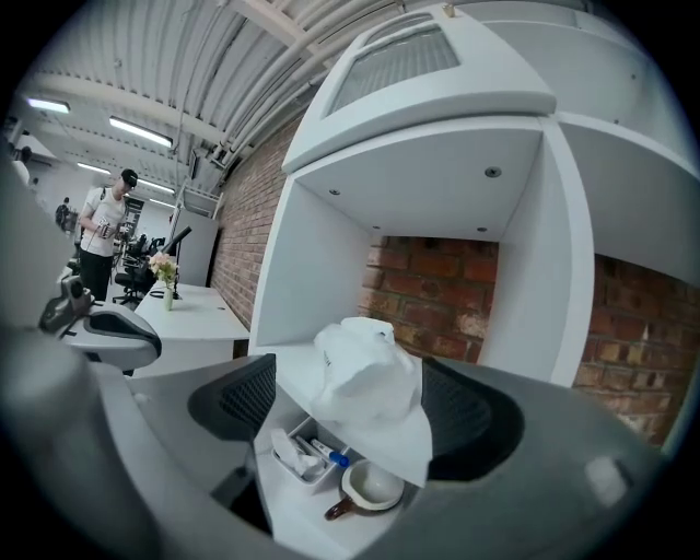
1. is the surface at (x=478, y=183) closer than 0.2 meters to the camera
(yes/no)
yes
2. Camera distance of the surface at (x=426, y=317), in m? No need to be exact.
The surface at (x=426, y=317) appears at a camera distance of 0.35 meters.
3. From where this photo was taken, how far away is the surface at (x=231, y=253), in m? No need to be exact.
In camera coordinates, the surface at (x=231, y=253) has a depth of 1.26 meters.
